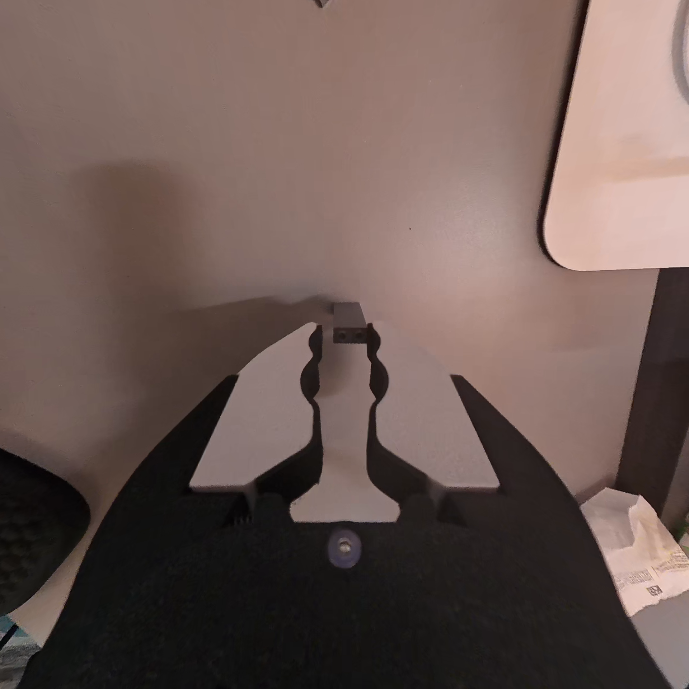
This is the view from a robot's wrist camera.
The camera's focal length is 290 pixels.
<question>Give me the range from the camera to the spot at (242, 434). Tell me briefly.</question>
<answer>Roughly 7.4 cm from the viewpoint.</answer>
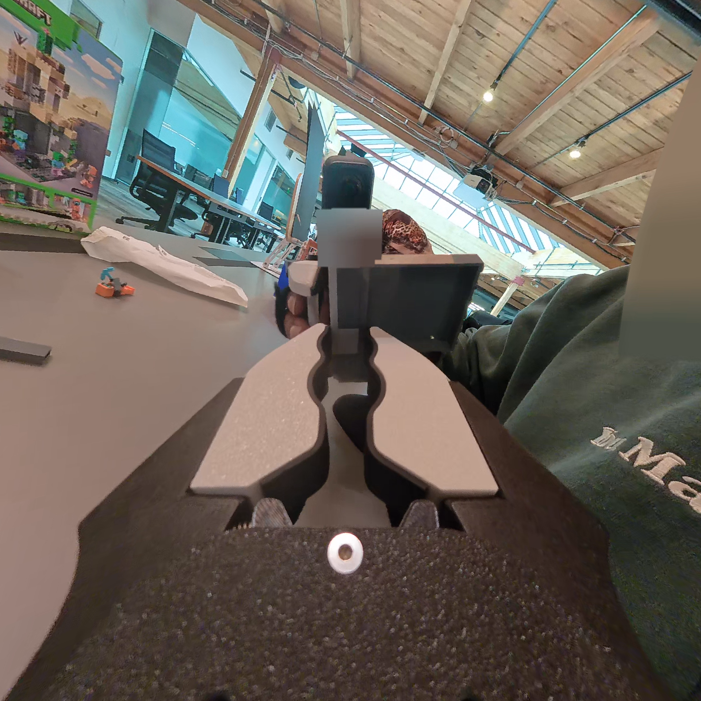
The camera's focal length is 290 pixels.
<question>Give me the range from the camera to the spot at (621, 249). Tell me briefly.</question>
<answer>Roughly 464.9 cm from the viewpoint.</answer>
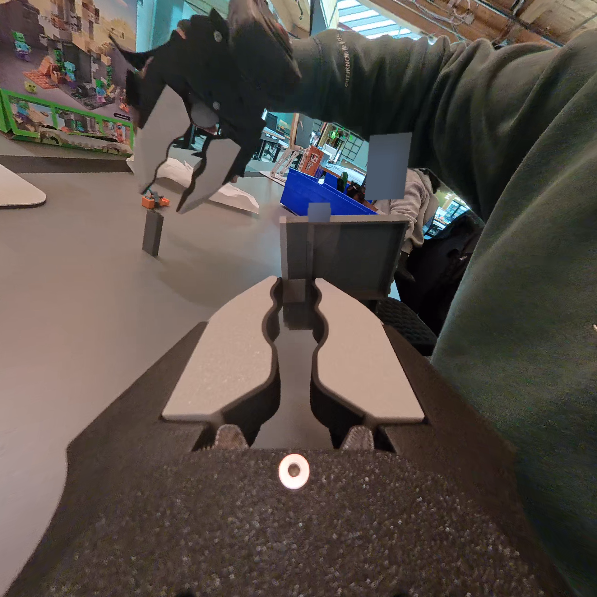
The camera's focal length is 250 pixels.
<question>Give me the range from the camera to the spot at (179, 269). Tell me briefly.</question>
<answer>Roughly 28.7 cm from the viewpoint.</answer>
